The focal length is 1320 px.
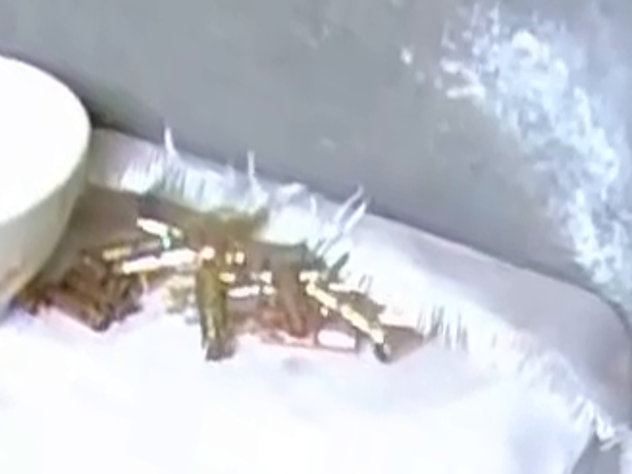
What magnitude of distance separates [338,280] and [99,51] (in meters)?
0.144

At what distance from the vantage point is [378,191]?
1.840 ft

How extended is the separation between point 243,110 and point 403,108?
7.0 cm

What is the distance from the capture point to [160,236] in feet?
1.947

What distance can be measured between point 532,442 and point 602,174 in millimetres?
122

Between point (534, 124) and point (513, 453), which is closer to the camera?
point (513, 453)

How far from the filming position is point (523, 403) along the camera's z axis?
1.557ft

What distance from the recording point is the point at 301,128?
55.4cm

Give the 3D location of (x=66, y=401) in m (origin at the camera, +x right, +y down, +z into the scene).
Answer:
(-0.094, 0.063, 0.520)

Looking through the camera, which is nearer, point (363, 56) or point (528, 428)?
point (528, 428)

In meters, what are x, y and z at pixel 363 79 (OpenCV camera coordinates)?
(0.019, -0.061, 0.527)

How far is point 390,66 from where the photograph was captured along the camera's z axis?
52.0cm

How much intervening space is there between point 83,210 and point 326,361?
14.2cm

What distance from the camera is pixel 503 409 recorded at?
0.474 meters

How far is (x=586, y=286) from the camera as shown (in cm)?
54.3

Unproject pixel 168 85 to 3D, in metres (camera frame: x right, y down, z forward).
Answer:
(-0.060, -0.062, 0.569)

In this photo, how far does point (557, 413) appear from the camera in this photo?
476 millimetres

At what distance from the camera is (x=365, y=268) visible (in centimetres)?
51.8

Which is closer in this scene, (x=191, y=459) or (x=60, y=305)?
(x=191, y=459)

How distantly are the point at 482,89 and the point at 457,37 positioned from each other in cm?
2.5

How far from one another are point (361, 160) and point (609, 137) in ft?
0.343
